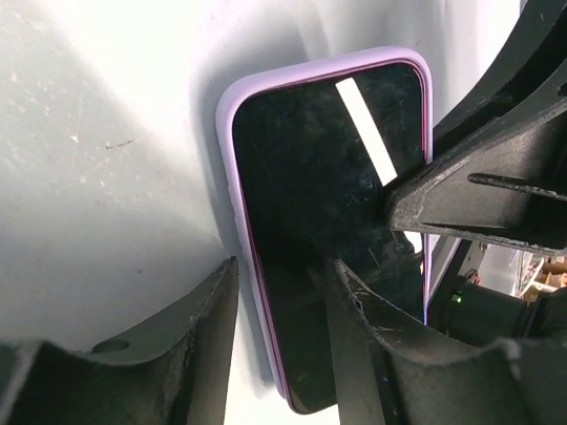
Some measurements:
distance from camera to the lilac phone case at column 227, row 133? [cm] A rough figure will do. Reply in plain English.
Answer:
Along the camera's viewing axis, the lilac phone case at column 227, row 133 is 12 cm out.
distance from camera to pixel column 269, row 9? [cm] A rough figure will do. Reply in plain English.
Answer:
From the viewpoint of this photo, pixel column 269, row 9 is 14 cm away.
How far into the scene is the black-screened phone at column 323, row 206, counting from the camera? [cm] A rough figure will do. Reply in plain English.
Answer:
From the viewpoint of this photo, the black-screened phone at column 323, row 206 is 15 cm away.
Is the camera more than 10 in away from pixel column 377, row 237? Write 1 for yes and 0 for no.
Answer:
0
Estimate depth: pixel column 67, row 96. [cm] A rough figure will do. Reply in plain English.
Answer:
Pixel column 67, row 96 sits 10 cm from the camera.
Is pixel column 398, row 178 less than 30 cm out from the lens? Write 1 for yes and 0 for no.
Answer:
1
